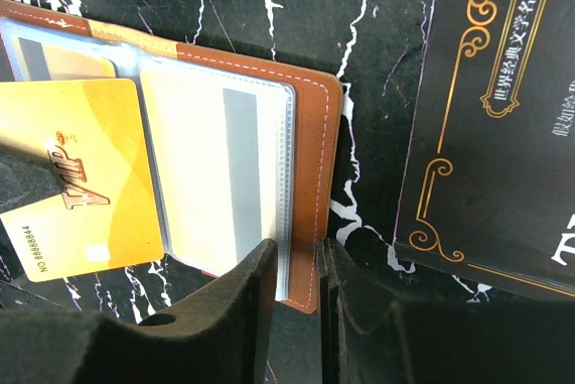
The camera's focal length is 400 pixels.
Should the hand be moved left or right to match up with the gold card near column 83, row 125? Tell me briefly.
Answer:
Easy: left.
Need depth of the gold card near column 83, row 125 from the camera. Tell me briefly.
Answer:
Approximately 0.139 meters.
